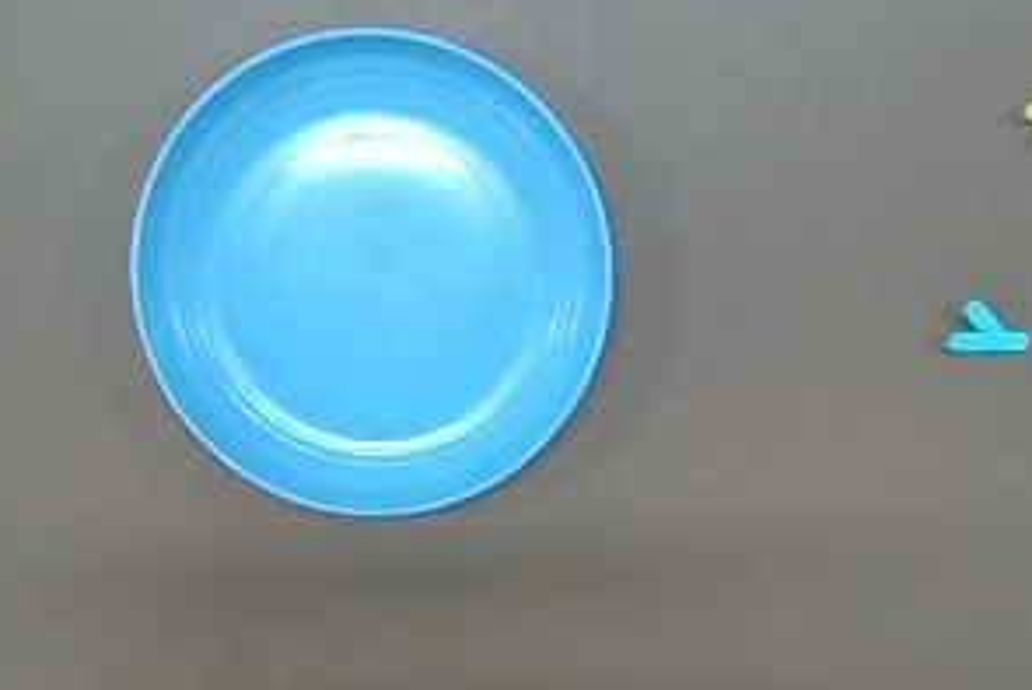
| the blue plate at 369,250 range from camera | 57.0 cm |
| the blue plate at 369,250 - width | 19.6 cm |
